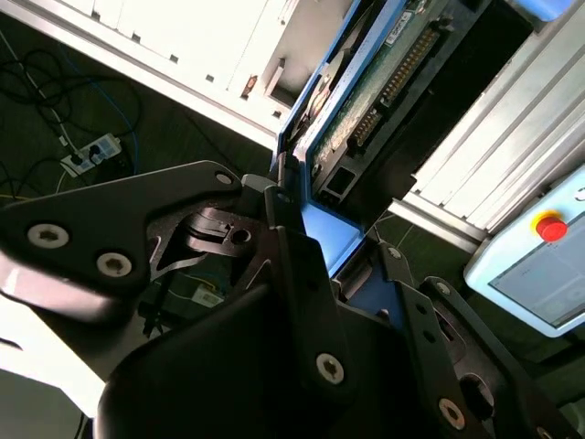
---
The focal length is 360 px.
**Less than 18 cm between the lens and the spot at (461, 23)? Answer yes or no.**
yes

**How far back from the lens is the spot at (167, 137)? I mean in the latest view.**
127.8 cm

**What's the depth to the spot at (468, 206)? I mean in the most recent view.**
46.4 cm

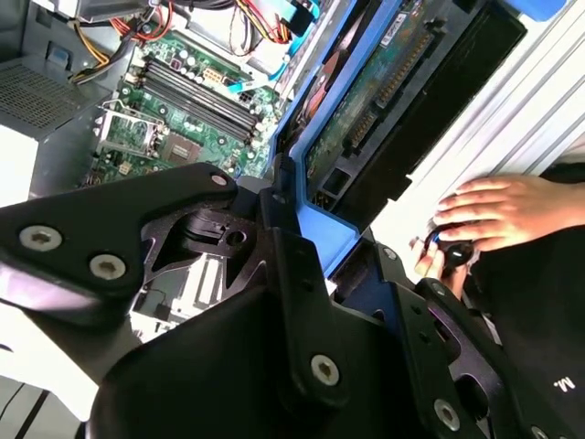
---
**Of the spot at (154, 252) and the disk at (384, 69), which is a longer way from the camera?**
the disk at (384, 69)

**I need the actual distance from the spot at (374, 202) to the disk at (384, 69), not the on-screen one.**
4.6 cm

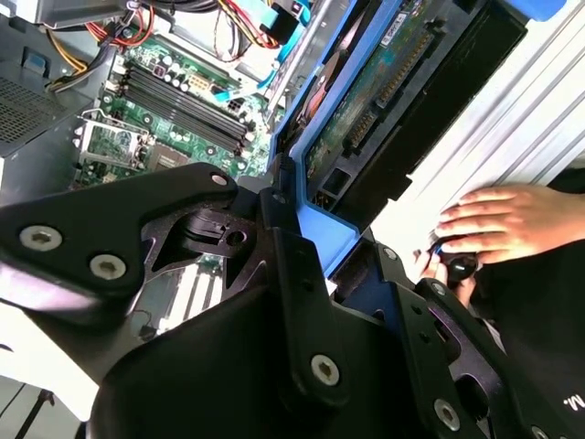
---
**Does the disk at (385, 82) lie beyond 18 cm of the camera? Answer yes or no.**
no

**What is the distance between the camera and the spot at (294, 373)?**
6.2 cm

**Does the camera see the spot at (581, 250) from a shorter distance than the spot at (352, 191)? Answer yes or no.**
no

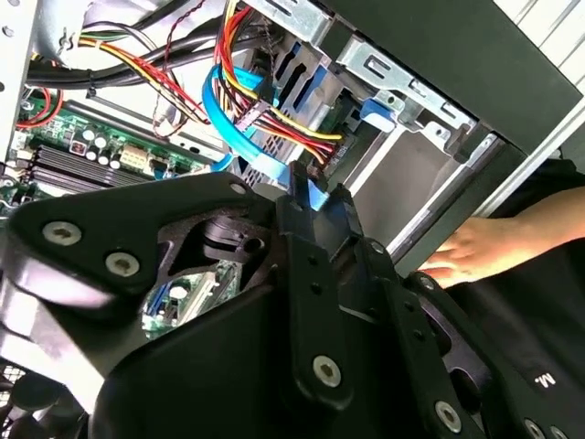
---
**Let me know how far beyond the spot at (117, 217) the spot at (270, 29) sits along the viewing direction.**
14.5 cm

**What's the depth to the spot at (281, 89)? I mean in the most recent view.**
23.5 cm

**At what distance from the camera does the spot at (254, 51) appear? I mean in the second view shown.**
38.4 cm

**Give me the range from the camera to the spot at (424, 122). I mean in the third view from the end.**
11.7 cm

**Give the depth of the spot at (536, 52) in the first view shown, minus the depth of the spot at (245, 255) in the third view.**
25.2 cm

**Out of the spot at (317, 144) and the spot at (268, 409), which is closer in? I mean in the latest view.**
the spot at (268, 409)

